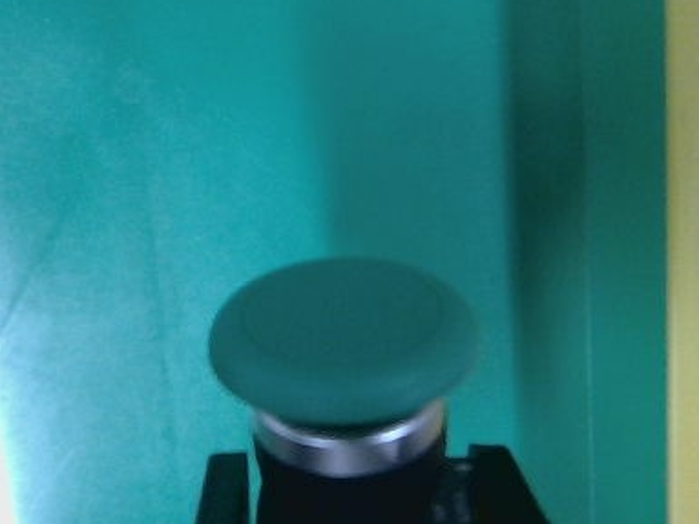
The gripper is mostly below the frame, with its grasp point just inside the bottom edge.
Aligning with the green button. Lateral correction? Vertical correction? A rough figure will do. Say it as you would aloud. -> Four millimetres left, thirty-nine millimetres up
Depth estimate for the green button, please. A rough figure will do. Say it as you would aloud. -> One hundred twenty-nine millimetres
